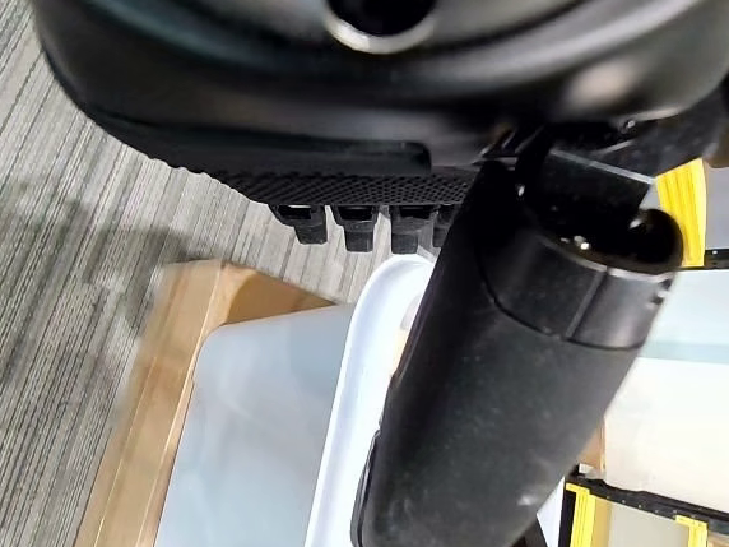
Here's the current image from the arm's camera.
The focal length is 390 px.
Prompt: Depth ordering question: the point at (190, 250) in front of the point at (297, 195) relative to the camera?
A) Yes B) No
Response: B

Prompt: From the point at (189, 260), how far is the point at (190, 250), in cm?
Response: 1.7 cm

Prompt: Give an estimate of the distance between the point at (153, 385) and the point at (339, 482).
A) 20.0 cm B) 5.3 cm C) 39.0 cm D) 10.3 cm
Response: C

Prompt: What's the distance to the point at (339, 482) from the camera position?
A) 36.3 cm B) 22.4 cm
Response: B

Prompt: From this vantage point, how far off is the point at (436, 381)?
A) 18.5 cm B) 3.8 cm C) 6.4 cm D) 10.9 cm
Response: C

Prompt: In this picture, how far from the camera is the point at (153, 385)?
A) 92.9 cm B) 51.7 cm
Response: B

